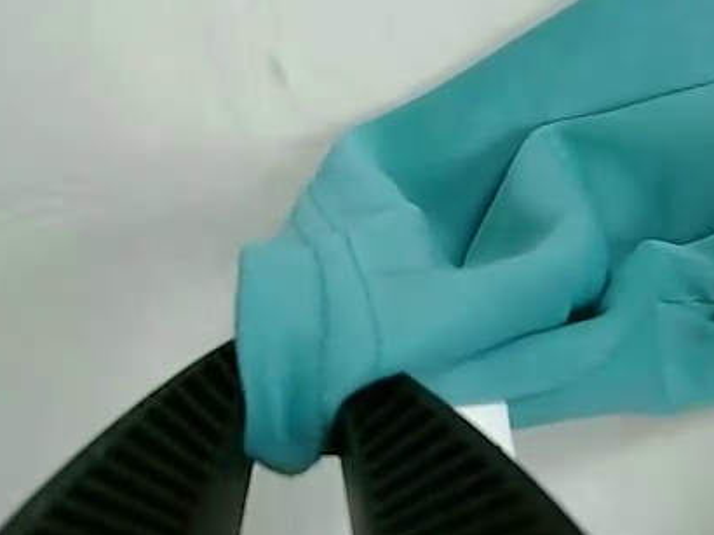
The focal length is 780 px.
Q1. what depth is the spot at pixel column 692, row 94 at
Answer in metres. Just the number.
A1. 0.208

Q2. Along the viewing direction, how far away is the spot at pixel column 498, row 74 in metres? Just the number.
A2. 0.223

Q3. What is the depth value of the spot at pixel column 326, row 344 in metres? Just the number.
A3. 0.126

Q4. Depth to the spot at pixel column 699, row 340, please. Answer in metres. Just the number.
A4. 0.207

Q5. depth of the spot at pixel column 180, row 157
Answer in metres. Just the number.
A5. 0.272

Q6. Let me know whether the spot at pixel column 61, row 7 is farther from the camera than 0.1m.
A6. yes

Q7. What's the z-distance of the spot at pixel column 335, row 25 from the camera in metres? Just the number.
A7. 0.263

